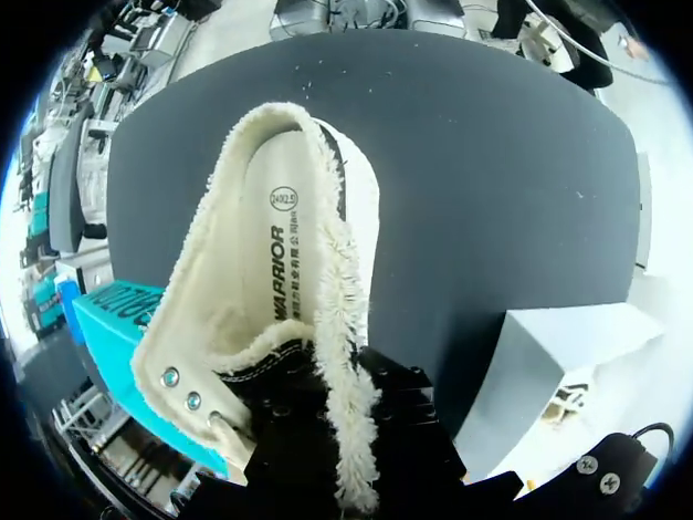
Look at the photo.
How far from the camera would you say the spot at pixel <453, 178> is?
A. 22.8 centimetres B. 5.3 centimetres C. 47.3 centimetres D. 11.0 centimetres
A

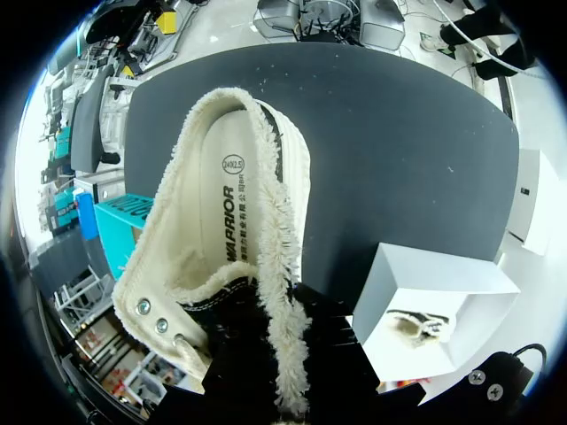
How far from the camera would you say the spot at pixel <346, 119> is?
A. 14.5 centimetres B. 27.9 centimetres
B

